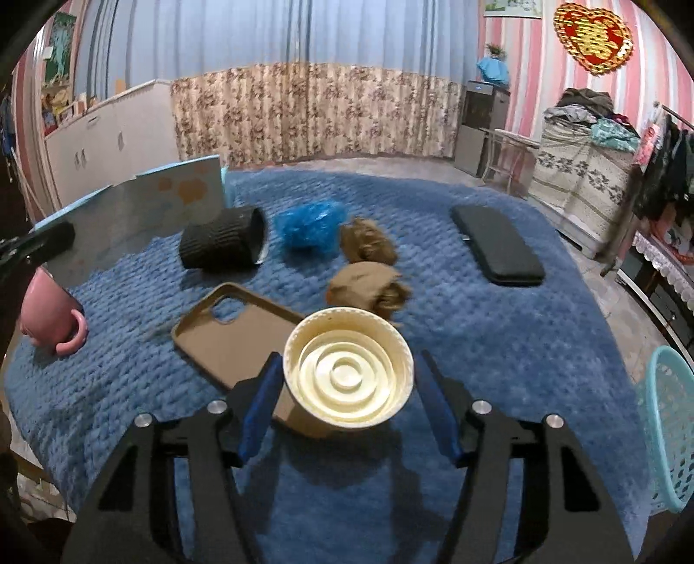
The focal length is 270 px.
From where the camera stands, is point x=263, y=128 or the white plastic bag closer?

No white plastic bag visible.

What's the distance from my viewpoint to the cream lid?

Approx. 12.3 centimeters.

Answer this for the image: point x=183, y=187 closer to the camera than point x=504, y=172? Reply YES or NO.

YES.

